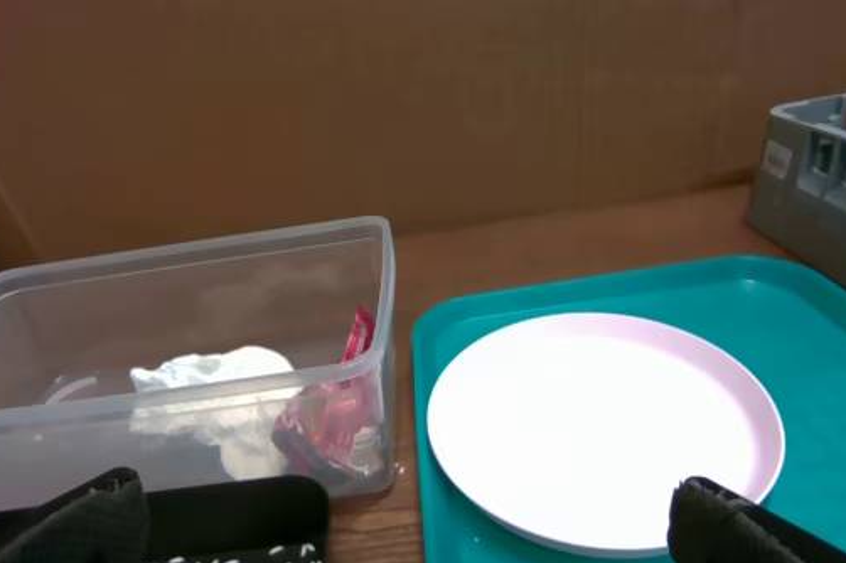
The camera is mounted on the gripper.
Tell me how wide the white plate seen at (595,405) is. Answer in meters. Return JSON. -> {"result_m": 0.179}
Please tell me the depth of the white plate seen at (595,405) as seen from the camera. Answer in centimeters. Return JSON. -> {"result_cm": 33.1}
